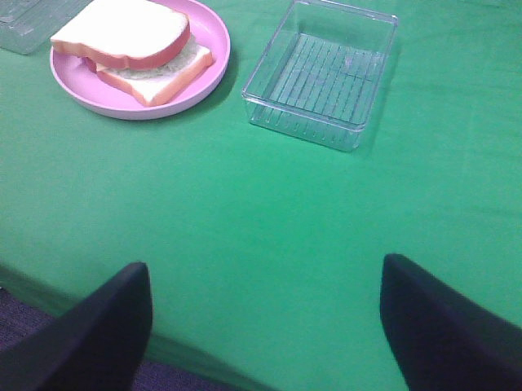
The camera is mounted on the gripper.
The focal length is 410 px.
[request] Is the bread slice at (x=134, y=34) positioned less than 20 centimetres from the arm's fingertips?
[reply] no
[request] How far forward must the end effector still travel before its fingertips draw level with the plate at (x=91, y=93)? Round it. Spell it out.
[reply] thirty-eight centimetres
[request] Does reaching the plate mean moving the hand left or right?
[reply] left
